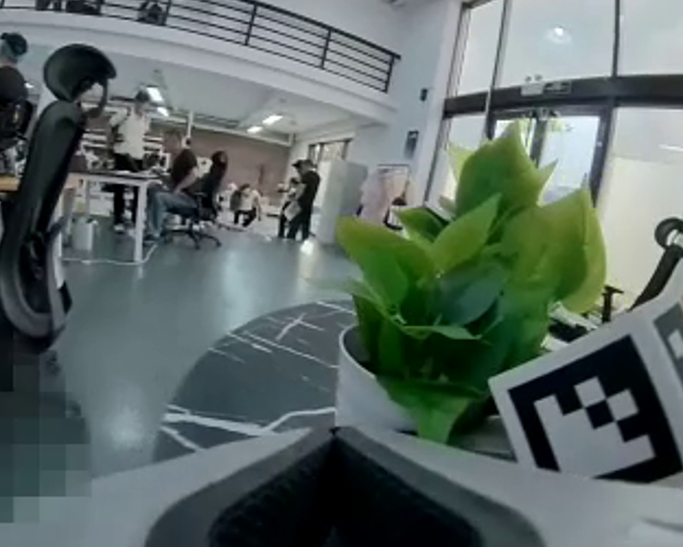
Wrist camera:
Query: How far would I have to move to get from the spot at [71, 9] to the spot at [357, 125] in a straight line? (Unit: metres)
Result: The distance is about 4.930 metres.
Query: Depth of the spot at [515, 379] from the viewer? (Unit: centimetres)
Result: I'd estimate 13.1 centimetres.
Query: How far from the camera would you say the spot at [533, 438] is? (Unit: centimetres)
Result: 12.0 centimetres from the camera.
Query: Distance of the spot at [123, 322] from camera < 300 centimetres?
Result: yep
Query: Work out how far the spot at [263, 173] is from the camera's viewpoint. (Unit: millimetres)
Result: 6075 millimetres.
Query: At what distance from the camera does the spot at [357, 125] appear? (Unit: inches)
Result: It's roughly 230.0 inches from the lens.
